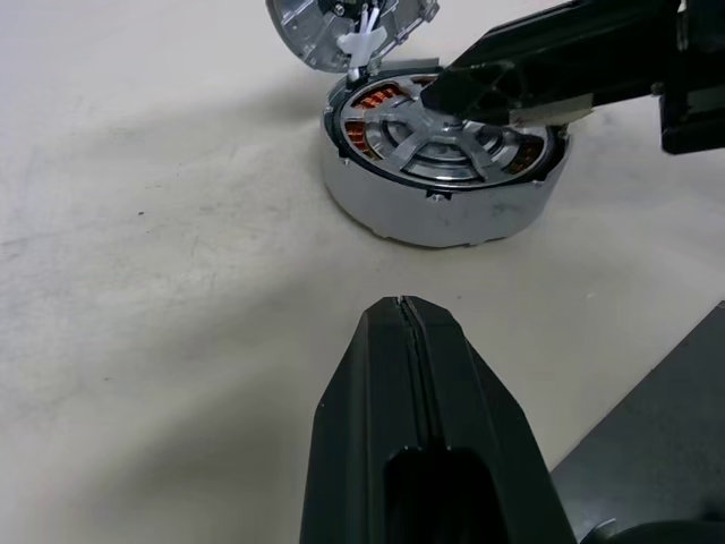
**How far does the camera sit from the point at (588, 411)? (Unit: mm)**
125 millimeters.

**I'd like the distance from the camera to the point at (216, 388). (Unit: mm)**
126 millimeters.

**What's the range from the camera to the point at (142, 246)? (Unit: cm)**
16.2 centimeters.

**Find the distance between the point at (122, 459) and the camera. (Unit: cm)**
11.3 centimeters.

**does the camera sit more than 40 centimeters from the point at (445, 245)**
No.

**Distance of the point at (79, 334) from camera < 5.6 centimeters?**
No.

